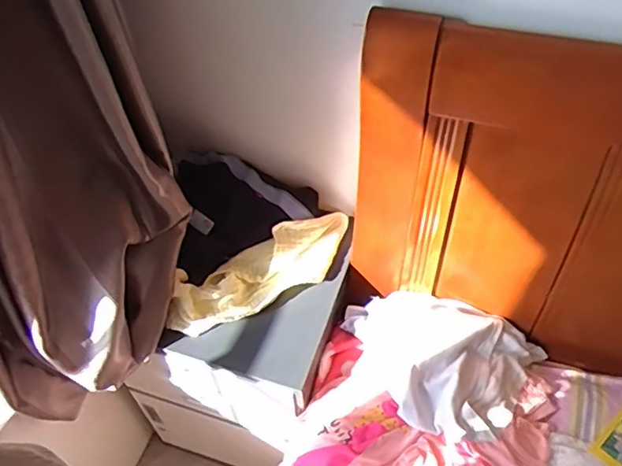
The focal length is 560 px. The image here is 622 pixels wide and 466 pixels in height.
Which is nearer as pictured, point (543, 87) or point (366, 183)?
point (543, 87)

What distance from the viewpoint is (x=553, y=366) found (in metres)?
1.012

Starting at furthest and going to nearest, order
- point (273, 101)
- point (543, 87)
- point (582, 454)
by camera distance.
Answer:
point (273, 101), point (582, 454), point (543, 87)

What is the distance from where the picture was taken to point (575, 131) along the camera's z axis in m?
0.764

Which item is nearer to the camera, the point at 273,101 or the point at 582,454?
the point at 582,454

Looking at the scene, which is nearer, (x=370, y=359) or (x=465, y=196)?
(x=465, y=196)

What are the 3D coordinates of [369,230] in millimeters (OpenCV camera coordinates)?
(107, -5, 1030)

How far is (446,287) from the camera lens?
1004 millimetres

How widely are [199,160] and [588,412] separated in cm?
83.0

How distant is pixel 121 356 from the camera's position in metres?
0.931

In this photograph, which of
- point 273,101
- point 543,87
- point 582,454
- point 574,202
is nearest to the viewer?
point 543,87

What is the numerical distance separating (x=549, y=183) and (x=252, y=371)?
1.802 feet

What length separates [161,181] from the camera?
0.906 meters

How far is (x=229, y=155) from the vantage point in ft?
3.732

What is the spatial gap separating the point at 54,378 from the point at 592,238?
0.905 metres

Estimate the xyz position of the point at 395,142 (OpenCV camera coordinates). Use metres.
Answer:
(0.130, -0.139, 0.862)

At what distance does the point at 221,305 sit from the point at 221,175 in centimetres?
25.4

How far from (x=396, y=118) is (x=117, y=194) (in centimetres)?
45.4

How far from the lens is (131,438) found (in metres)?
1.415

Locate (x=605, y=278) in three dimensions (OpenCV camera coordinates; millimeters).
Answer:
(462, 71, 881)

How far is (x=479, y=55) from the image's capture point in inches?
28.36

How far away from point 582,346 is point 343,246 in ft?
1.522

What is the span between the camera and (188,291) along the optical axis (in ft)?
3.223
